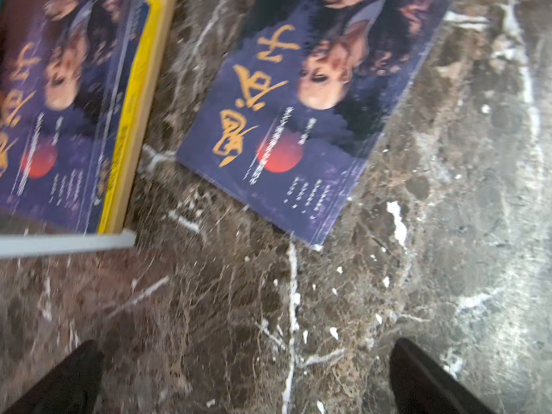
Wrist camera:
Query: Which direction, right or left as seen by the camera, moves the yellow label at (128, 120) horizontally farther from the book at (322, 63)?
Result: left
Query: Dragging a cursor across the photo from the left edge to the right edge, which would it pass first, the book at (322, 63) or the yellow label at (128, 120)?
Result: the yellow label
